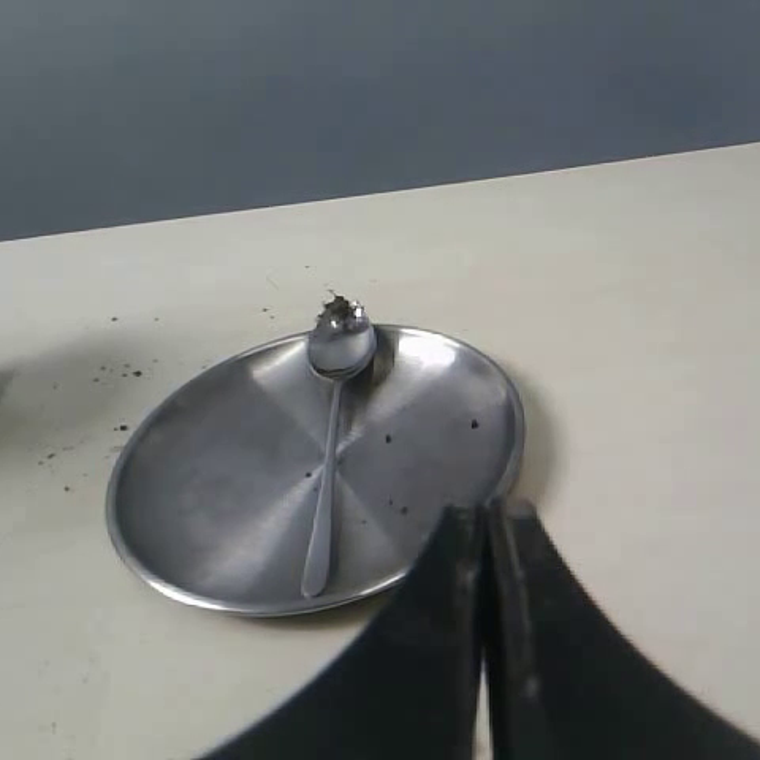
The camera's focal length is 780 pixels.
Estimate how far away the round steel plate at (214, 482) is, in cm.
36.9
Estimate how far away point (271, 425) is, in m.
0.433
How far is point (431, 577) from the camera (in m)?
0.091
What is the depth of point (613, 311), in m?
0.505
